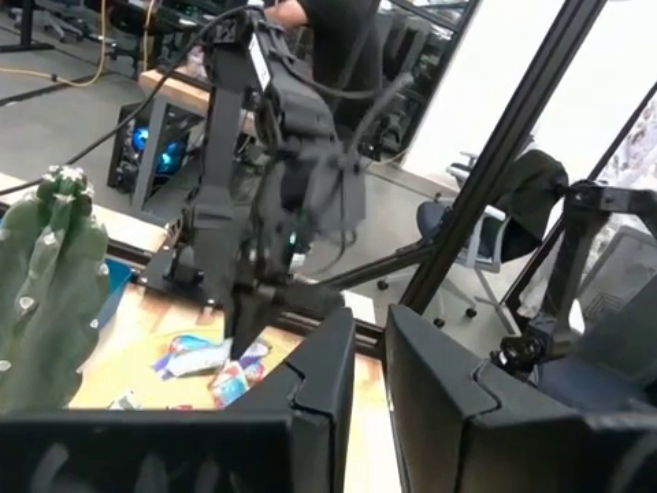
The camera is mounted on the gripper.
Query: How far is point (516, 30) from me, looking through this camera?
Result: From where the picture was taken, point (516, 30) is about 411.7 cm away.
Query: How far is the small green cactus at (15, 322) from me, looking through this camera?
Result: From where the picture was taken, the small green cactus at (15, 322) is about 18.5 cm away.
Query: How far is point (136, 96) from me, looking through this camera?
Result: From where the picture was taken, point (136, 96) is about 413.0 cm away.
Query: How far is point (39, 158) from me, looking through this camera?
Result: From where the picture was taken, point (39, 158) is about 261.1 cm away.
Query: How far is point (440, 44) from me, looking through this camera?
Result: From where the picture was taken, point (440, 44) is about 428.4 cm away.
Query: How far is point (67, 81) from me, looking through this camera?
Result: From where the picture was taken, point (67, 81) is about 374.9 cm away.
